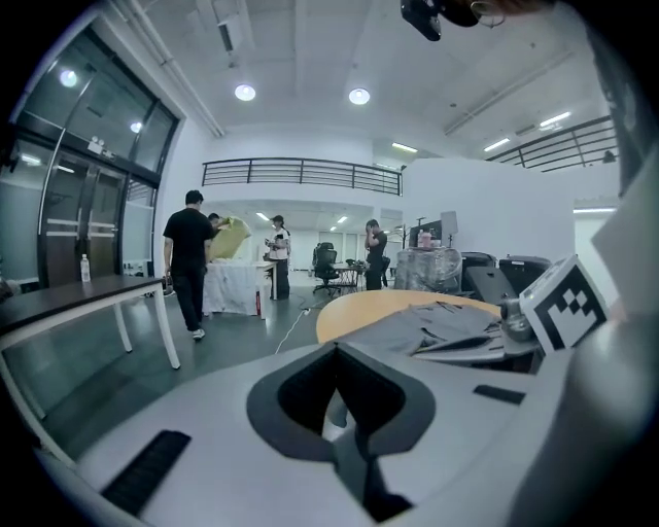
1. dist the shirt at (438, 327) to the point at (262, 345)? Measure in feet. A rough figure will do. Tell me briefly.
Close to 5 feet.
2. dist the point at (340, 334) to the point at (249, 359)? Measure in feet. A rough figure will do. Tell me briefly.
Close to 4 feet.
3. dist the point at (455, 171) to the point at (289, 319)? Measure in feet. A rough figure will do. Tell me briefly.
Close to 13 feet.
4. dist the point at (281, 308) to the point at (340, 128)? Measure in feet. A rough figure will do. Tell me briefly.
Close to 18 feet.
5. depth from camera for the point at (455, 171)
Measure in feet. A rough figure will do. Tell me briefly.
Approximately 8 feet.
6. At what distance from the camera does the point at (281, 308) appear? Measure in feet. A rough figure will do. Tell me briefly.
8 feet from the camera.
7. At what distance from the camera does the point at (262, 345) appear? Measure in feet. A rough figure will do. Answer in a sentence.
I'd estimate 5 feet.
